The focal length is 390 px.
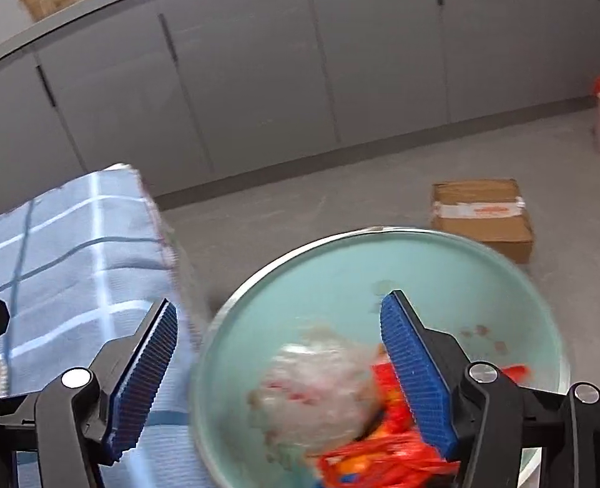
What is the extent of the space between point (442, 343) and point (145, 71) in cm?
114.3

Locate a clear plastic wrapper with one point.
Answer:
[317, 380]

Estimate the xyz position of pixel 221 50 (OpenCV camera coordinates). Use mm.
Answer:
(-219, -548, 987)

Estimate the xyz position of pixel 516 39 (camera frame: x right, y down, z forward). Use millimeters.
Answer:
(776, -685, 1058)

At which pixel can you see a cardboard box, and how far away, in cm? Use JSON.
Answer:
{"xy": [482, 215], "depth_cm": 74.2}

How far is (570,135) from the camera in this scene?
3.820ft

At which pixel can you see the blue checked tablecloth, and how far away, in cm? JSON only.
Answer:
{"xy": [61, 255], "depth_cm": 33.4}

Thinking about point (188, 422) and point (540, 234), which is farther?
point (540, 234)

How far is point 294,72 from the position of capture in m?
1.062

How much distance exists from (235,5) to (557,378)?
1087 millimetres

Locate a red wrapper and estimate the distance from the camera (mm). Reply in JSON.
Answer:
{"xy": [379, 468], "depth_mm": 211}

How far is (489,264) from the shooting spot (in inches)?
9.52

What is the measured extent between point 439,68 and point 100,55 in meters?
1.067

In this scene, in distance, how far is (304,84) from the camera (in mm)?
1087

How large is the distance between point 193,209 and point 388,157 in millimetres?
697

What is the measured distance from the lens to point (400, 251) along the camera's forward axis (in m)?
0.287

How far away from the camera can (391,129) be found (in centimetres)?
122.4

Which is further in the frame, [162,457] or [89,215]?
[89,215]

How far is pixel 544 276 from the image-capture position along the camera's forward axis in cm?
78.1

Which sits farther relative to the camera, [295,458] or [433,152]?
[433,152]

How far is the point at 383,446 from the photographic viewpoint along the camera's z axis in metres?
0.222

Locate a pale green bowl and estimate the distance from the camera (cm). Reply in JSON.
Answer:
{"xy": [411, 238], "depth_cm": 27.8}
